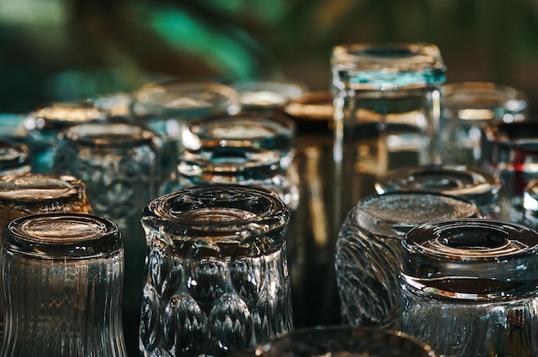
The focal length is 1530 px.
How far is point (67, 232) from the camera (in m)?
0.661
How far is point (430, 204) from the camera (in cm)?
74.1
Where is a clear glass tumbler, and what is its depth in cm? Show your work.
Location: (382, 113)
Endpoints: (339, 222), (406, 43)
Span in the image = sqrt((406 - 339)^2 + (222 - 43)^2) = 191 px
True span: about 11.0 cm
Depth = focal length * true span / span in the image = 1530 * 11.0 / 191 = 88.1 cm
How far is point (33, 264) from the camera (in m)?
0.650
